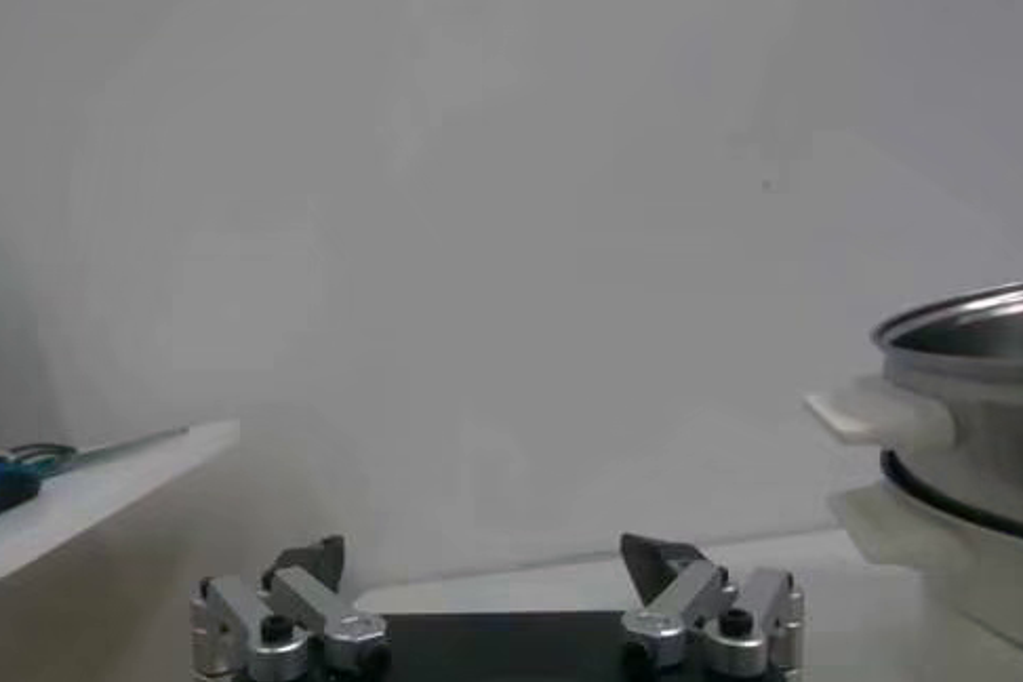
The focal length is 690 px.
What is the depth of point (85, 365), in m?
0.749
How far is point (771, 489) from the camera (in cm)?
64.9
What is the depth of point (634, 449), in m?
0.664
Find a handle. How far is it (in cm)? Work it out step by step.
Position in the image: (874, 415)
Edge pixels: (804, 403), (954, 422)
Apparent size = √((954 − 804)² + (422 − 403)²) = 151 px
Real size ≈ 7.3 cm
Distance from the camera = focal length × real size ÷ apparent size = 690 × 7.3 ÷ 151 = 33.4 cm
